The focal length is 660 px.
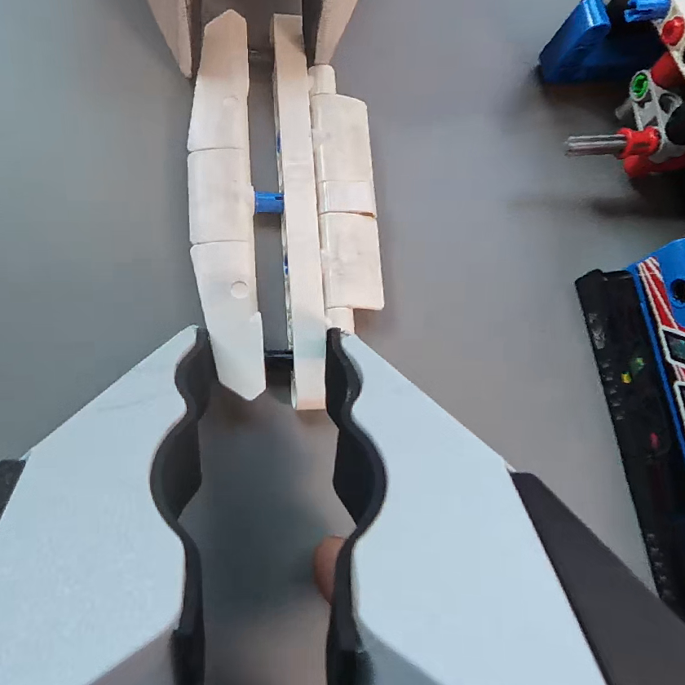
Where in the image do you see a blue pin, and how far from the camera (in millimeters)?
(266, 201), 164 millimeters

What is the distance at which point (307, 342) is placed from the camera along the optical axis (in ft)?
0.508

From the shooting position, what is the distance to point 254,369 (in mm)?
149

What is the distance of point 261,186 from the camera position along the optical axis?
170 millimetres

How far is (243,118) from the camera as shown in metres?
0.167

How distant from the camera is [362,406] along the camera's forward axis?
10.8 cm

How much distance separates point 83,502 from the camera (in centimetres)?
8.2

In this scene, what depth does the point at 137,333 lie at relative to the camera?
152 mm

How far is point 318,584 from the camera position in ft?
0.478
